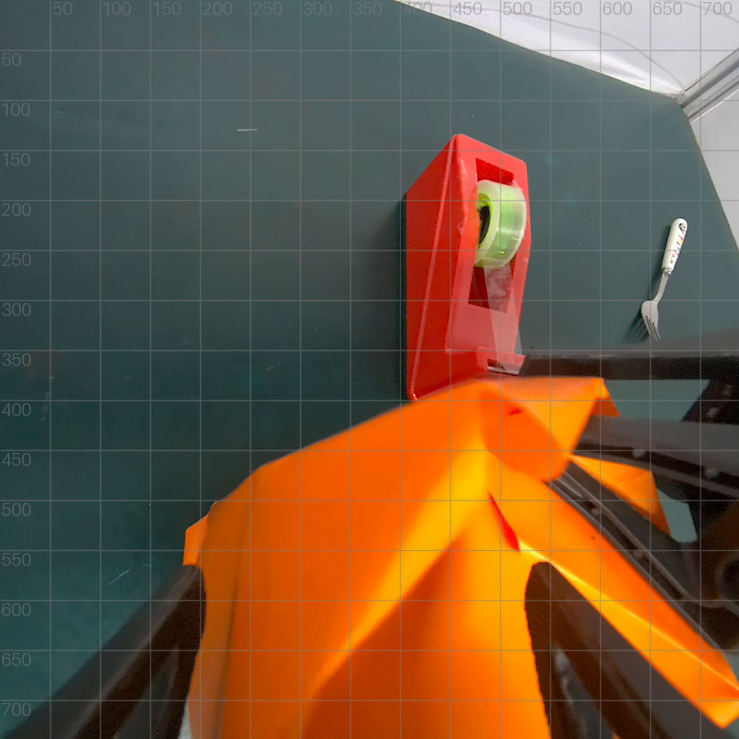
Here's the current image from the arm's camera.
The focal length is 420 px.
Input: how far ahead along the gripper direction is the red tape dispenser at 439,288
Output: ~18.2 cm
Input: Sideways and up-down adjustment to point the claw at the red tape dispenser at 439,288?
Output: right: 4.9 cm, up: 1.0 cm
